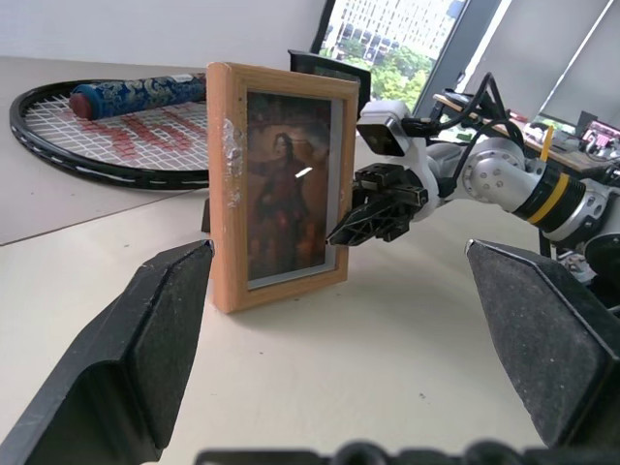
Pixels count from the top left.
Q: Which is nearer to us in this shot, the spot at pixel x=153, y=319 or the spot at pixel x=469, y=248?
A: The spot at pixel x=153, y=319
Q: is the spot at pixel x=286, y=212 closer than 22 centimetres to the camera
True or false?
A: False
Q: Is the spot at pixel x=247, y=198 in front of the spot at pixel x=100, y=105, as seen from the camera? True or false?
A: True
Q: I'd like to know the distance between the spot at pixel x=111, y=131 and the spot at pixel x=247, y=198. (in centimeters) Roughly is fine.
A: Around 28 centimetres
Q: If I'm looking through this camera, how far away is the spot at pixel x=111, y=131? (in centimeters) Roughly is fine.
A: Around 44 centimetres
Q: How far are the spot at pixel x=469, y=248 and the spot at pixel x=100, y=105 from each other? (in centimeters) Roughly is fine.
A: Around 46 centimetres
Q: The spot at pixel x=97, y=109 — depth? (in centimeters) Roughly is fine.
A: Around 43 centimetres
